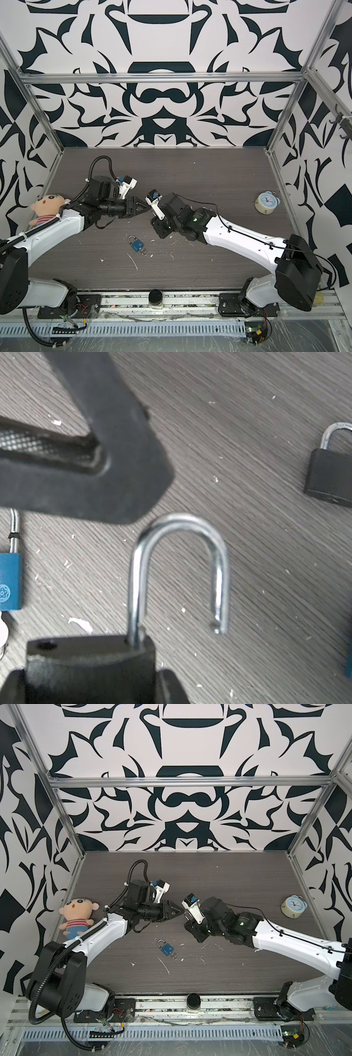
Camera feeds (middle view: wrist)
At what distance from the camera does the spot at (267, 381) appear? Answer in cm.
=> approx. 27.9 cm
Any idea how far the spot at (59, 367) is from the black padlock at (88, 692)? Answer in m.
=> approx. 0.064 m
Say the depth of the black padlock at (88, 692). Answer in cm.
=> approx. 8.3 cm
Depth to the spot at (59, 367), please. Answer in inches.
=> approx. 2.5 in
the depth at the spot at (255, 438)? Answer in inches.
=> approx. 10.7 in
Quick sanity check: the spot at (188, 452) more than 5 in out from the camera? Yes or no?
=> yes
